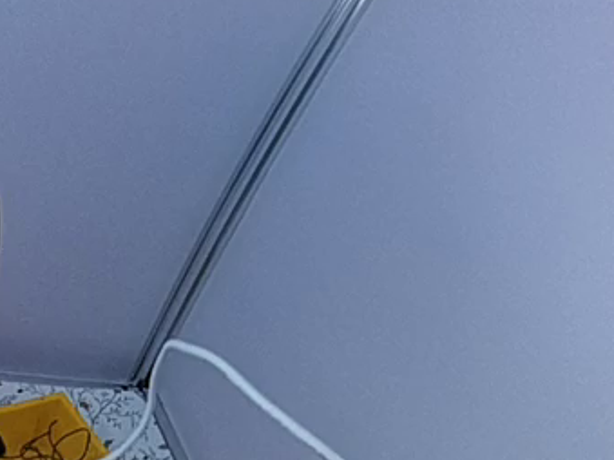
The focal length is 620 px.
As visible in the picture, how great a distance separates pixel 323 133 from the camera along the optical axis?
785 millimetres

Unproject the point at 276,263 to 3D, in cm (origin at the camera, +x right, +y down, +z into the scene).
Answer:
(-4.0, 4.3, 80.0)

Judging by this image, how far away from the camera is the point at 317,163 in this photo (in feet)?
2.559

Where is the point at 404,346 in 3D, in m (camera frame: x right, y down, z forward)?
(0.100, 0.121, 0.623)

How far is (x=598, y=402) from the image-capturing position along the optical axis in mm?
460

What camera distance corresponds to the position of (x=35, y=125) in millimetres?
686

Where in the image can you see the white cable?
[281, 419]

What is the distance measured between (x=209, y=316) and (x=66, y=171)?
0.297 metres

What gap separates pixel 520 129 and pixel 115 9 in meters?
0.464

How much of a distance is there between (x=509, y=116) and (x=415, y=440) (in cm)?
33.9

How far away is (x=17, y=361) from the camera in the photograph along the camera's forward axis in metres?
0.851

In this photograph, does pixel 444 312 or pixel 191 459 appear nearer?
pixel 444 312

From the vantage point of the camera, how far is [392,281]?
0.654 meters

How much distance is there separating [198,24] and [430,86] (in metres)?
0.288

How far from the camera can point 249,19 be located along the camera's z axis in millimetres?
742

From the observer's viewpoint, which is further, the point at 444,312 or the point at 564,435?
the point at 444,312

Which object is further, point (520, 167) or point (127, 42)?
point (127, 42)

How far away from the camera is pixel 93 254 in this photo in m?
0.825
